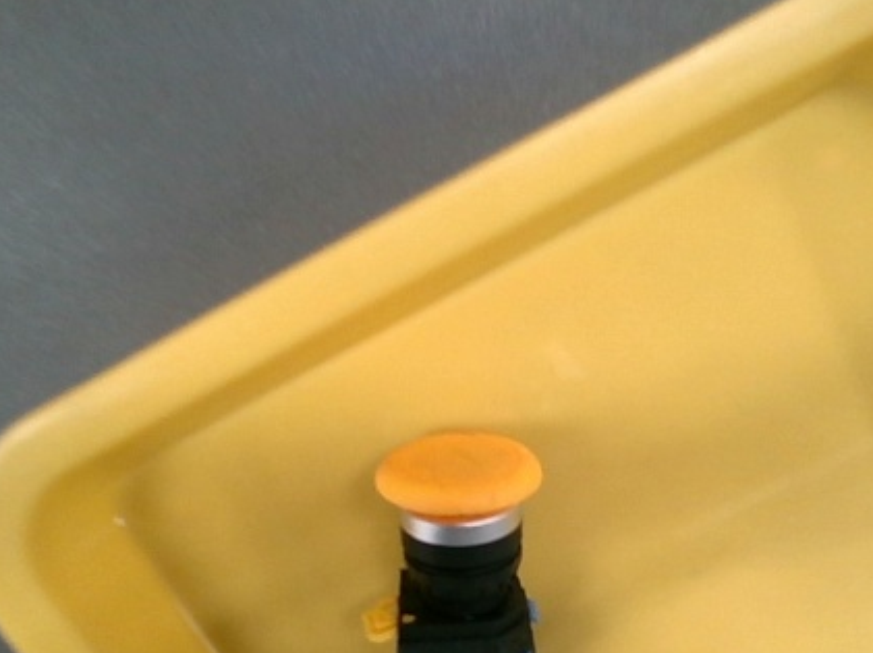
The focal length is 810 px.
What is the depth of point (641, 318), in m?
0.202
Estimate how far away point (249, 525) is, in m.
0.211
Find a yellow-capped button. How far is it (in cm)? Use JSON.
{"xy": [455, 473], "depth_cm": 18.2}
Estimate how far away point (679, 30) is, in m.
0.186
